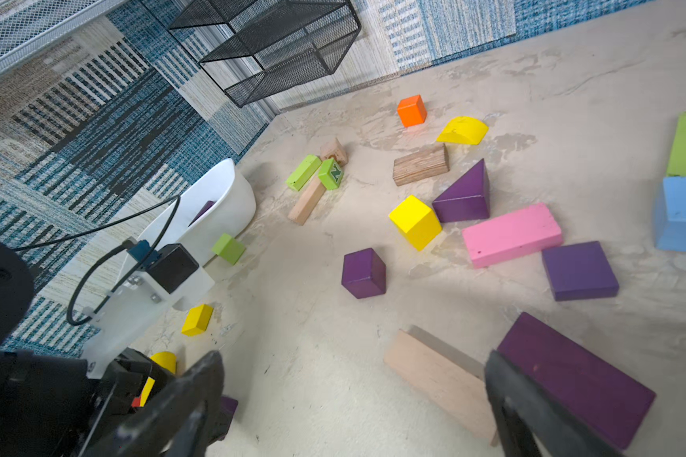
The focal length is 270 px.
| jaw alignment to the wooden bar at pixel (436, 377) (inches; use signs: + is right and up) | (2, -3) |
| gripper advance to level with the purple bar at pixel (575, 377) (inches) | 1 |
| remaining gripper advance to the wooden bar at pixel (436, 377) (inches) | 2 |
| the purple bar at pixel (575, 377) sideways distance from gripper (inches; use signs: + is right) | 4 |
